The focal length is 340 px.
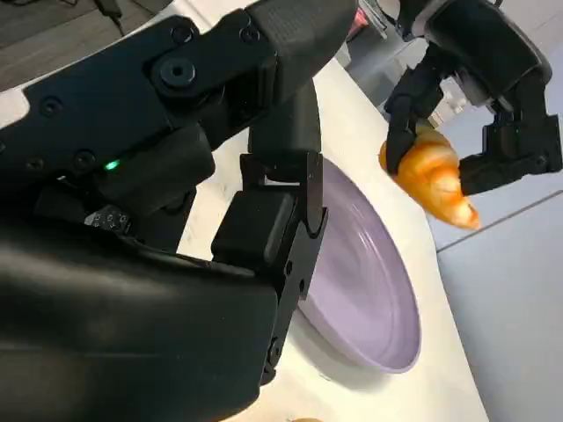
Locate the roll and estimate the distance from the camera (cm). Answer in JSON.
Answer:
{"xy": [431, 180], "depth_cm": 24.0}

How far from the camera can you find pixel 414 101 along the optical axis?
0.26 m

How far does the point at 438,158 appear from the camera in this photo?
239 millimetres

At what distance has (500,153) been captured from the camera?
0.725 feet

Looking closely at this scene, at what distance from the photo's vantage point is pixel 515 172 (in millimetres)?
221

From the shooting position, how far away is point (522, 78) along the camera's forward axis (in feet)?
0.68

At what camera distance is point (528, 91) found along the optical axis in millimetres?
208

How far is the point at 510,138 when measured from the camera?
21.7 cm

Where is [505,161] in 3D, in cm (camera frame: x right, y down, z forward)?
(14.5, -3.1, 22.1)

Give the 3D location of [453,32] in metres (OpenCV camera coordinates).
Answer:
(0.113, -0.116, 0.223)

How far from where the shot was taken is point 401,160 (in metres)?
0.25

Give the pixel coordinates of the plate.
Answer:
(361, 281)
